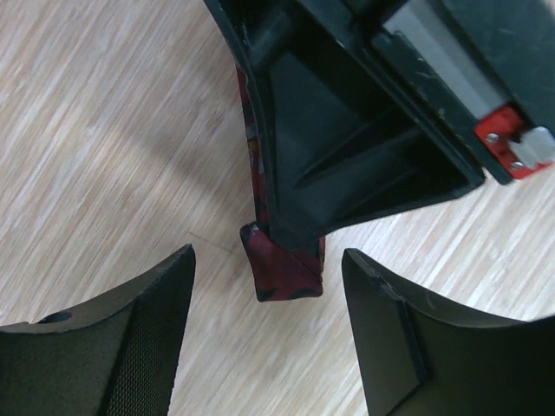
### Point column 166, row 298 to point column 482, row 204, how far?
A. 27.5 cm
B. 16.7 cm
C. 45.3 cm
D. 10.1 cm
B

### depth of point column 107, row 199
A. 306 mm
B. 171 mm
B

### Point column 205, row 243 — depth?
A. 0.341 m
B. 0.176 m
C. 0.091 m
B

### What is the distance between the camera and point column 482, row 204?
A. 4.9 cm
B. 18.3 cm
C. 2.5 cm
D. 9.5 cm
B

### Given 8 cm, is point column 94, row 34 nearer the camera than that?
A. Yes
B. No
B

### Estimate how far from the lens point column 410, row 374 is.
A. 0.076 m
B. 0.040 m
A

